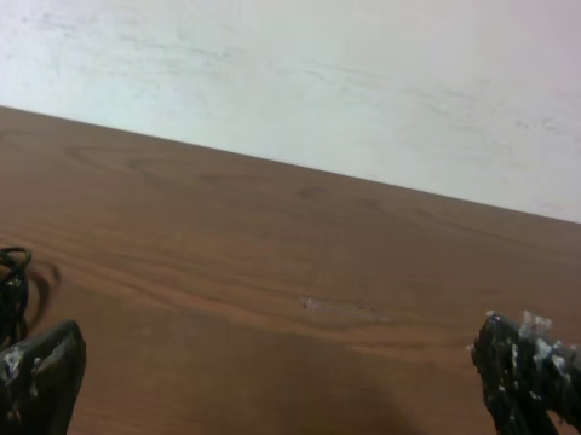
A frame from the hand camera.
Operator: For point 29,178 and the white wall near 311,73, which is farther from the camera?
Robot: The white wall near 311,73.
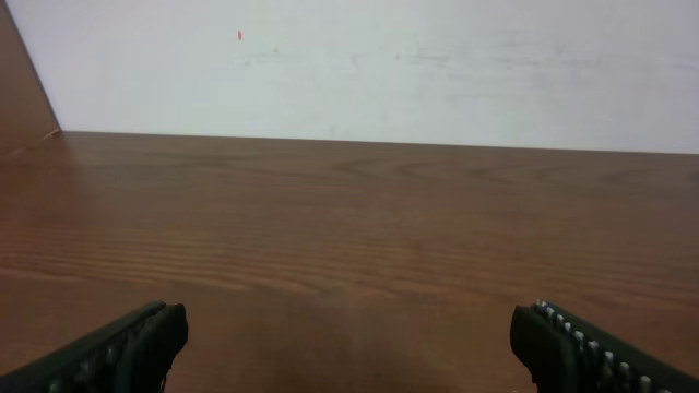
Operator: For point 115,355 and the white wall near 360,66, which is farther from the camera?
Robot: The white wall near 360,66.
